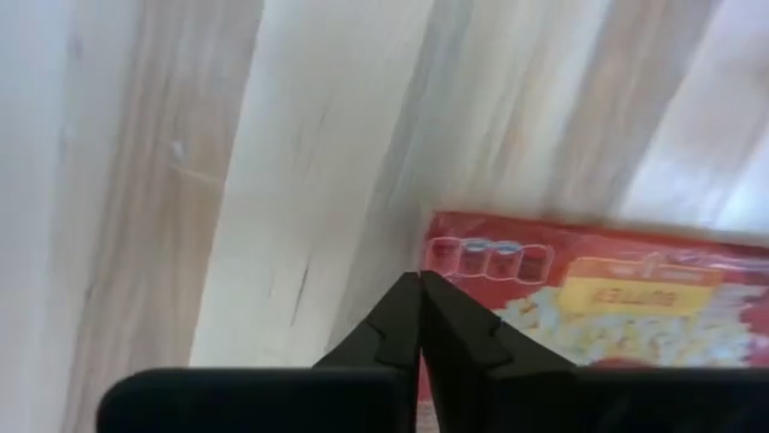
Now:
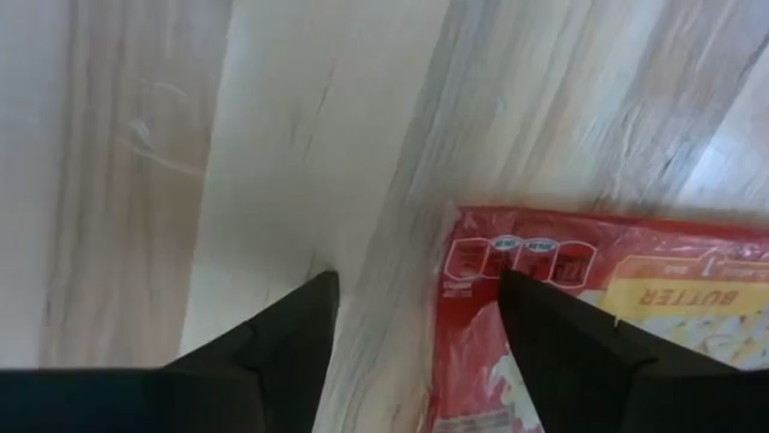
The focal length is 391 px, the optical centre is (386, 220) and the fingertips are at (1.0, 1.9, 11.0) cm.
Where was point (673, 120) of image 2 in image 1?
[613, 138]
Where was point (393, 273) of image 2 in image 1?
[379, 268]
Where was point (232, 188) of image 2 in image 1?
[246, 198]
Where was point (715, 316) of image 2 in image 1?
[660, 316]
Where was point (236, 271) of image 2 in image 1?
[245, 268]
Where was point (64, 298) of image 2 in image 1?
[101, 292]
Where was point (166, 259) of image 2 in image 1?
[189, 257]
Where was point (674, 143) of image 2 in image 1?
[616, 162]
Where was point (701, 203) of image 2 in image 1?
[639, 215]
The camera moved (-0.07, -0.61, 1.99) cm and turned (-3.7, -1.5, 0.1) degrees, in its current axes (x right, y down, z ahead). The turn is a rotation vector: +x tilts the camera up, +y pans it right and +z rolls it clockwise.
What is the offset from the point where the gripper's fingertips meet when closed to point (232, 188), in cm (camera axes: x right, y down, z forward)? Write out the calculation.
Same point in image 1: (246, 198)
Lens distortion: small
Without the rotation = (246, 198) rotated by (3.7, 1.5, -0.1) degrees = (257, 173)
Disparity in x = 257 − 232 = 25 px
Pixels from centre = 257 − 386 = -129 px
Depth = (focal length × move right − pixels from centre × move ahead) / disparity = (391 × (-0.07) − (-129) × 1.99) / 25 = (-27.37 − (-256.71)) / 25 = 229.34 / 25 = 9.2 cm
Right of the camera = (x − centre x) × depth / focal length = (232 − 386) × 9.2 / 391 = -3.6 cm
Down from the camera = (y − centre y) × depth / focal length = (188 − 220) × 9.2 / 391 = -0.8 cm
From the fingertips = (right, down, depth) − fingertips = (-3.6, -0.8, 9.2) − (1.0, 1.9, 11.0) = (-4.6, -2.7, -1.8) cm
Between the fingers? no
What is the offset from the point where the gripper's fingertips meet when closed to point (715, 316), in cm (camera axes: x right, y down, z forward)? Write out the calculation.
Same point in image 1: (660, 316)
Lens distortion: small
Without the rotation = (660, 316) rotated by (3.7, 1.5, -0.1) degrees = (672, 291)
Disparity in x = 672 − 715 = -43 px
Pixels from centre = 672 − 386 = 286 px
Depth = (focal length × move right − pixels from centre × move ahead) / disparity = (391 × (-0.07) − 286 × 1.99) / (-43) = (-27.37 − 569.14) / (-43) = -596.51 / (-43) = 13.9 cm
Right of the camera ≈ 11.9 cm
Down from the camera ≈ 3.5 cm
From the fingertips = (right, down, depth) − fingertips = (11.9, 3.5, 13.9) − (1.0, 1.9, 11.0) = (10.9, 1.6, 2.9) cm
Between the fingers? no
